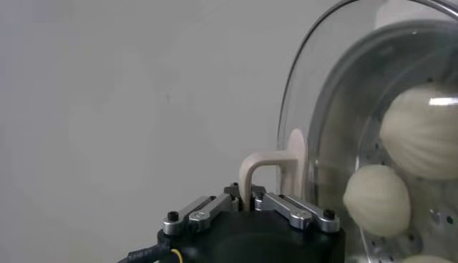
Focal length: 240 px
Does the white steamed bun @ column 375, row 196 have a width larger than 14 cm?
No

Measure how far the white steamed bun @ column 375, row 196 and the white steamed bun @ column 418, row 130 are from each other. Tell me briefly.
About 9.5 cm.

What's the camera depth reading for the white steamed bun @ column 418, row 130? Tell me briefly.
Around 18.1 cm.

